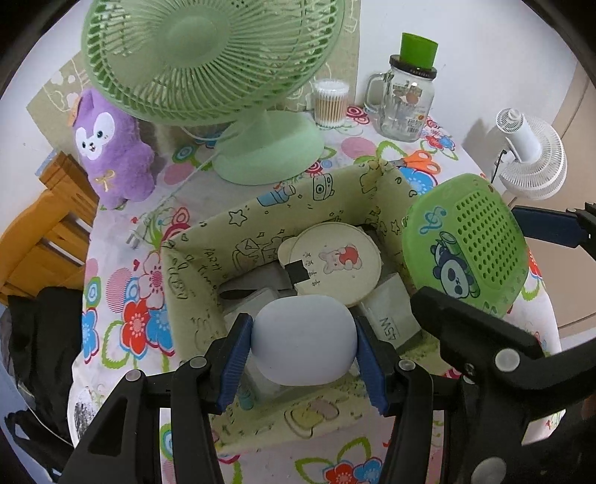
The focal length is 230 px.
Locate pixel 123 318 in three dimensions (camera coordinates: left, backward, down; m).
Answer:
(0.229, -0.223, 0.076)

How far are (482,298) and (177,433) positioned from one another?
0.123 metres

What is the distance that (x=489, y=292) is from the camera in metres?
0.077

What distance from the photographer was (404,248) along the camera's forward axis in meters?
0.085

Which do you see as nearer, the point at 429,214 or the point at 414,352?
the point at 429,214

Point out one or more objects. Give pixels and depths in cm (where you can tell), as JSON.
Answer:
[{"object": "cream round bear-eared case", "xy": [332, 260], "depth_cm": 17.6}, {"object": "purple plush", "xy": [112, 149]}, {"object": "yellow-green fabric storage box", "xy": [238, 227], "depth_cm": 16.0}, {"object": "pale grey rounded case", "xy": [304, 340], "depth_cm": 10.4}]

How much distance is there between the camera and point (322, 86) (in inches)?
11.02

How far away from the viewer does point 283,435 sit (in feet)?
0.320

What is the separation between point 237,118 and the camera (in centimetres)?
19.6

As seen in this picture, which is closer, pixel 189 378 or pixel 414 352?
pixel 189 378

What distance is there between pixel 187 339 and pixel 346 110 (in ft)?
1.277

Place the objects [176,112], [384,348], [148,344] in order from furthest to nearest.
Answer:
[148,344] → [176,112] → [384,348]

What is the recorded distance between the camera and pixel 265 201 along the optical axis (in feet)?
0.511

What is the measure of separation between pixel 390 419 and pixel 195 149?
47.5 centimetres

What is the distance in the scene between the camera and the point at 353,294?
16.3 centimetres

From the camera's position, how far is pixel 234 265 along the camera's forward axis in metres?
0.195

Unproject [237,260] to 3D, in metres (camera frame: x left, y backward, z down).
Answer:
(0.053, -0.188, 0.000)

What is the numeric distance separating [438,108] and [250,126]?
1.619 ft
